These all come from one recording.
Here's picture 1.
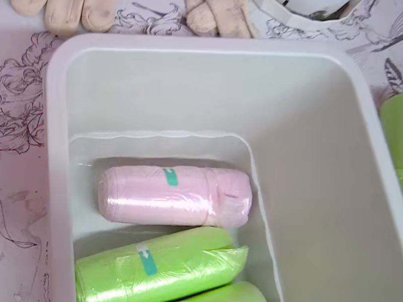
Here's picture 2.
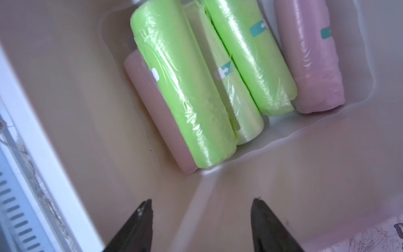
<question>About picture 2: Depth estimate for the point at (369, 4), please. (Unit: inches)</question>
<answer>6.5 in</answer>
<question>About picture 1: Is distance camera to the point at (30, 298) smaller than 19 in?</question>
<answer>yep</answer>
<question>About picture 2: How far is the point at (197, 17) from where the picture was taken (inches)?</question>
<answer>6.7 in</answer>
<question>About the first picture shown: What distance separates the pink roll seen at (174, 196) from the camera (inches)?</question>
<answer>11.6 in</answer>
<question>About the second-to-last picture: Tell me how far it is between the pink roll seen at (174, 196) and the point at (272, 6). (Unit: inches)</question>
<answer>10.8 in</answer>
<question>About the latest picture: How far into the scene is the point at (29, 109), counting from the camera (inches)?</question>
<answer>3.4 in</answer>
